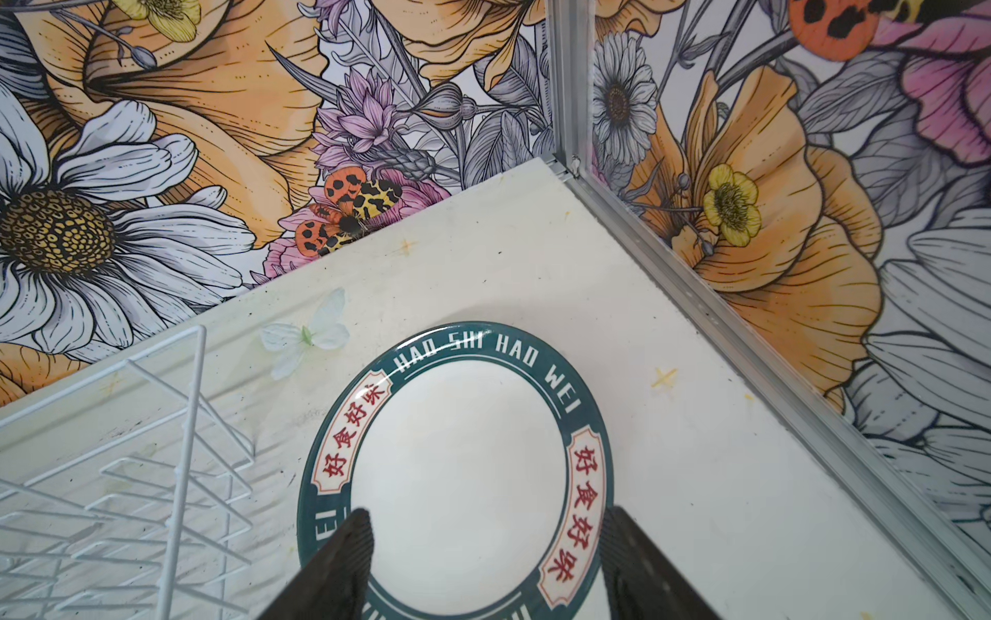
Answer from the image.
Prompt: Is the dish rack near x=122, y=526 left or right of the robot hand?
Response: left

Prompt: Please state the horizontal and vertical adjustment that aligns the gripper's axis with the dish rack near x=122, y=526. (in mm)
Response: left 320, down 195

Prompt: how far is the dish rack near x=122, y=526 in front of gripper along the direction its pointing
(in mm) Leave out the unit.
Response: 142

